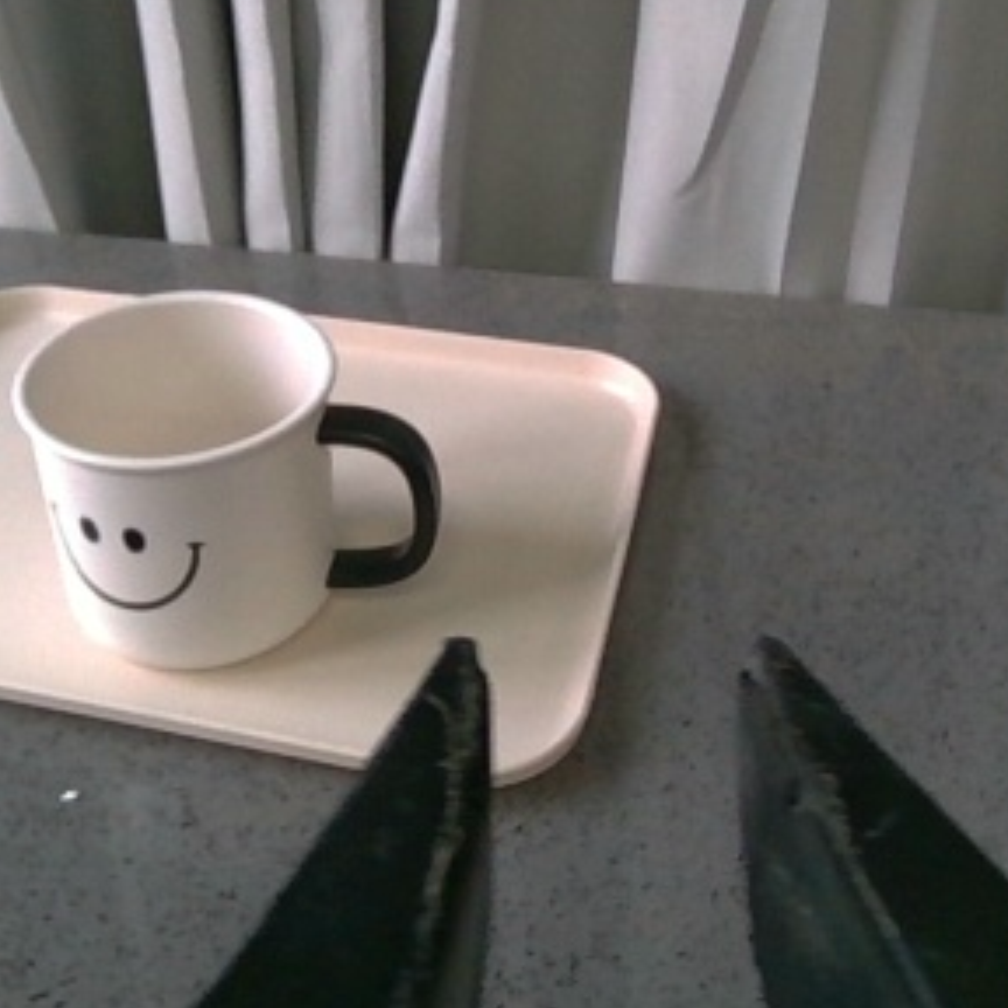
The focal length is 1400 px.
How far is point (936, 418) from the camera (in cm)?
54.9
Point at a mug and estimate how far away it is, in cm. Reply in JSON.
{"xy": [176, 411], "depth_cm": 46.4}
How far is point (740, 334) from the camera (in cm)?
60.5
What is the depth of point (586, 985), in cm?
34.0
